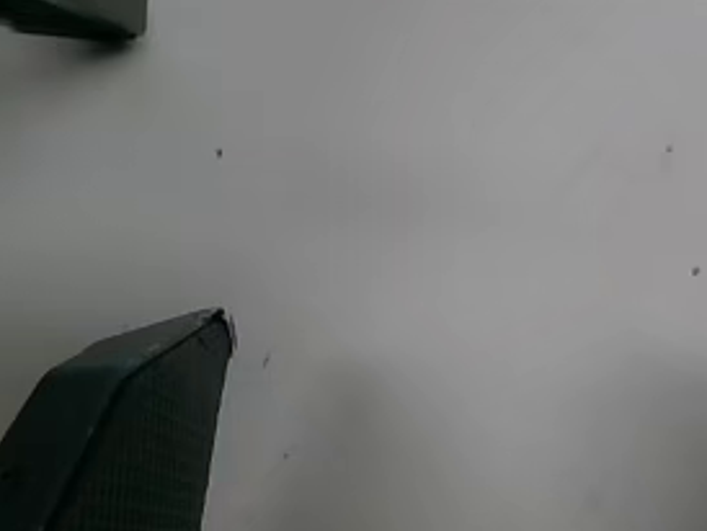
> Say the depth of pixel column 427, row 382. Answer in cm.
13.5 centimetres
> Is pixel column 187, row 405 at a shallower depth than pixel column 76, row 57?
yes
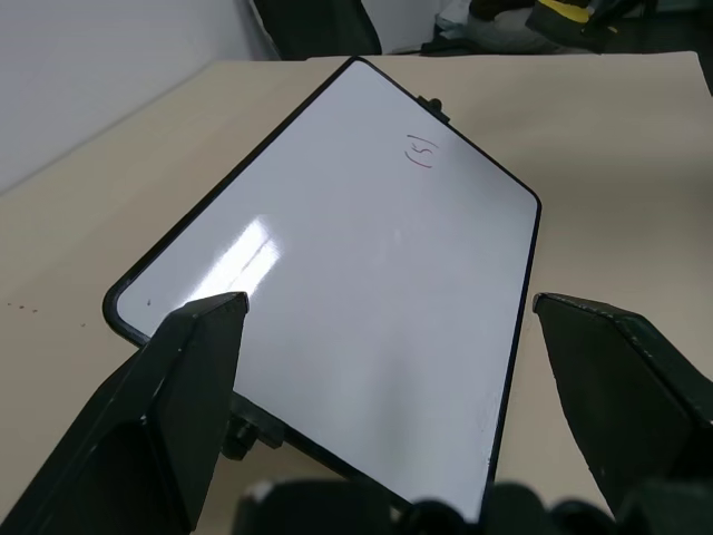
> Say the depth of pixel column 290, row 221. Answer in cm.
25.0 centimetres
> Is pixel column 315, row 147 at a shallower depth than pixel column 340, row 365?
no
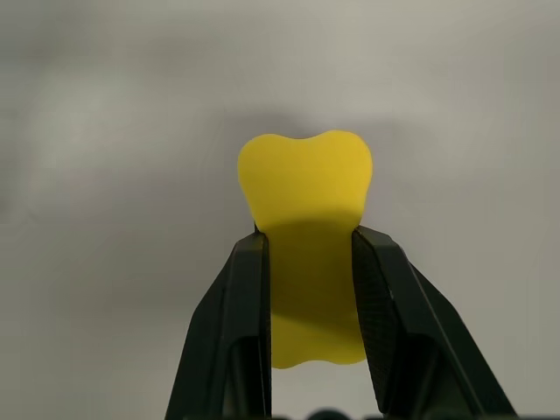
> Say the depth of pixel column 286, row 228. Answer in cm.
9.2 centimetres
> Is pixel column 305, row 108 at a shallower depth than pixel column 318, row 246?
no
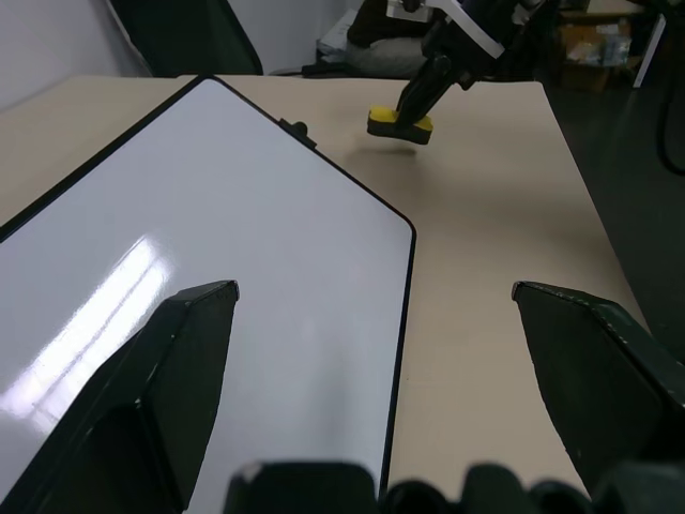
> Say the depth of pixel column 304, row 145. Answer in cm.
34.3 centimetres
> Is pixel column 415, row 404 at a shallower depth than pixel column 578, row 308?
no
